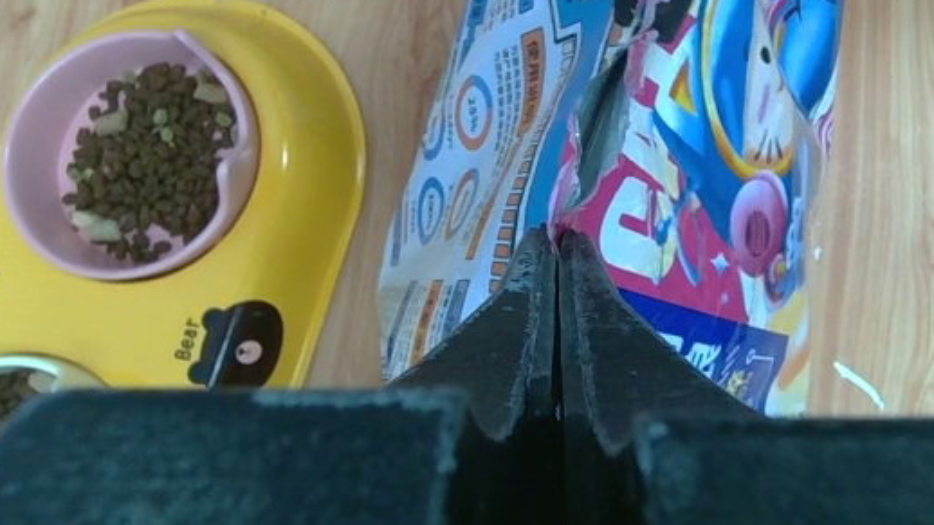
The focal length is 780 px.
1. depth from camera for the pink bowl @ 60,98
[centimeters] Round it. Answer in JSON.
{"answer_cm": 41}
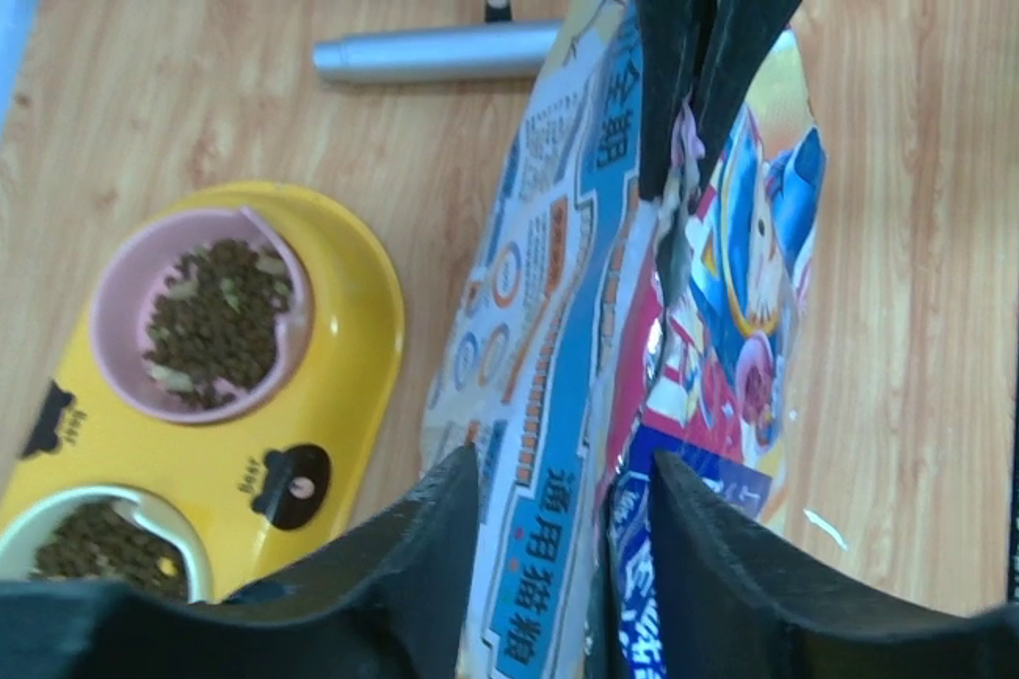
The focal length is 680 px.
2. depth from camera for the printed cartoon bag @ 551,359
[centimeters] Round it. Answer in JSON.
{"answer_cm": 19}
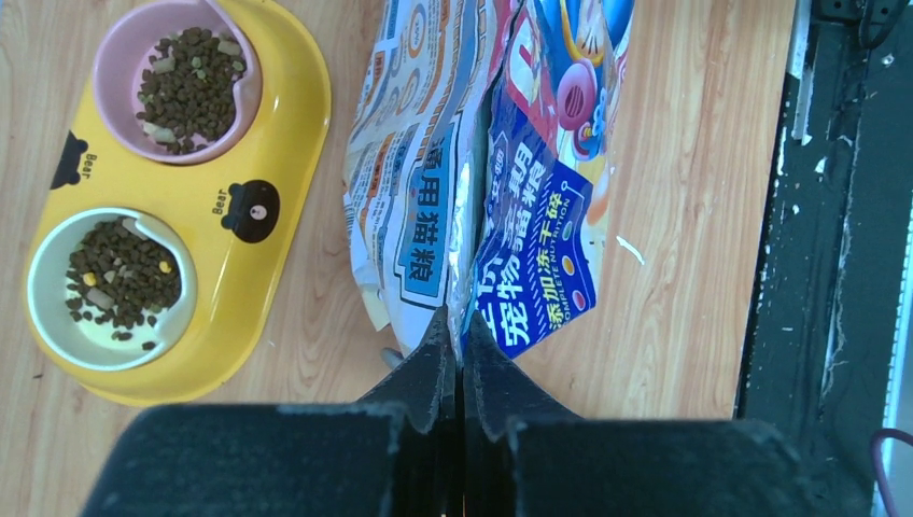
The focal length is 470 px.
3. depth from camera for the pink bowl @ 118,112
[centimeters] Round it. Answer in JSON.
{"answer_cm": 37}
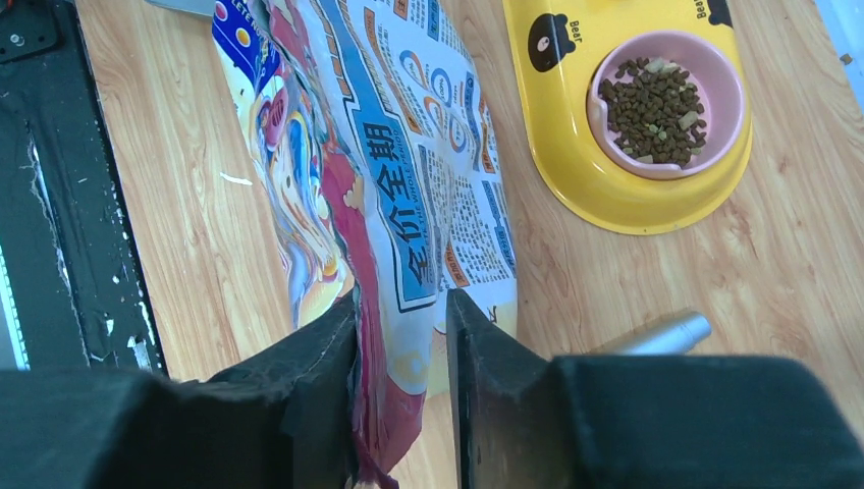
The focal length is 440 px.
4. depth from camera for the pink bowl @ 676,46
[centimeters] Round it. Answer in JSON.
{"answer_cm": 38}
